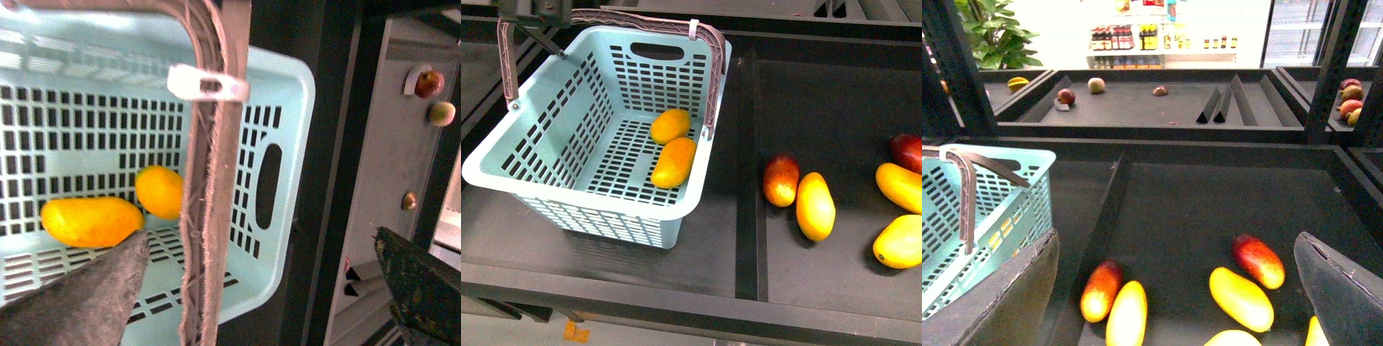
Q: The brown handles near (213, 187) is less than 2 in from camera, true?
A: Nope.
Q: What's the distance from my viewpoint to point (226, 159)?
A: Roughly 4.5 in.
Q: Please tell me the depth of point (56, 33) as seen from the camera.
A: Roughly 6.9 in.
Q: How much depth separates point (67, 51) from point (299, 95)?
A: Roughly 3.3 in.
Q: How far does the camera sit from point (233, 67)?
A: Roughly 4.2 in.
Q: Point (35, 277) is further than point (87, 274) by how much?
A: Roughly 9.6 in.
